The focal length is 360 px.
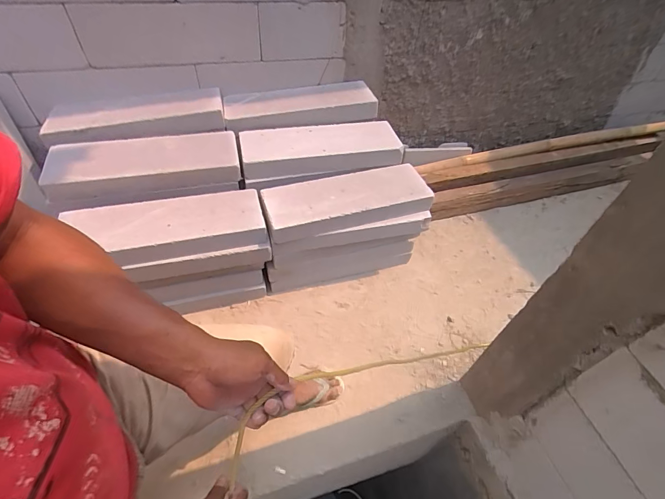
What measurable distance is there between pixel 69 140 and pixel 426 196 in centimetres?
124.5

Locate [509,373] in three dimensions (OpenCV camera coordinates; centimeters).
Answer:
(46.9, 32.6, 95.8)

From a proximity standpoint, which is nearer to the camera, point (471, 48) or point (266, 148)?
point (266, 148)

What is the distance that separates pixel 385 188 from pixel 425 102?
761 mm

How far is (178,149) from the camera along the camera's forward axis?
120.4cm

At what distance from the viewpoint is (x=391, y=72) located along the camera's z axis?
1573mm

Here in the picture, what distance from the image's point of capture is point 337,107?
1.377 metres

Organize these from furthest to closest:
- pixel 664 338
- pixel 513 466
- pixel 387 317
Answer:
1. pixel 387 317
2. pixel 513 466
3. pixel 664 338

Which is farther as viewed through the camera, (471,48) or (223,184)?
(471,48)

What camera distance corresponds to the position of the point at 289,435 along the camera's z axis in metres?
1.079

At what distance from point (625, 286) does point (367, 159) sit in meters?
0.892

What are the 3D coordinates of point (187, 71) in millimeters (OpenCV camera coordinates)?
(-561, -691, 1345)

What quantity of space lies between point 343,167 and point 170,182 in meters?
0.601

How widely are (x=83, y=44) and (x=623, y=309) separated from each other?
5.420ft

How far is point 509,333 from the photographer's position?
92.0 centimetres

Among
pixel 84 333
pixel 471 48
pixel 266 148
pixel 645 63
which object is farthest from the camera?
pixel 645 63

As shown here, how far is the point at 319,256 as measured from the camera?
4.272ft

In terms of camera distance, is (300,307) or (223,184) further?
(300,307)

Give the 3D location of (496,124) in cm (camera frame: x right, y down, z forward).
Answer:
(91.9, -70.6, 196.7)

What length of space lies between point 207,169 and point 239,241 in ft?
0.947

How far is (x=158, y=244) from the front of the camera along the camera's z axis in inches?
41.00

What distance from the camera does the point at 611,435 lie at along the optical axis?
0.723 meters

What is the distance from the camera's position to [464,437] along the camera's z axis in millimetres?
1203
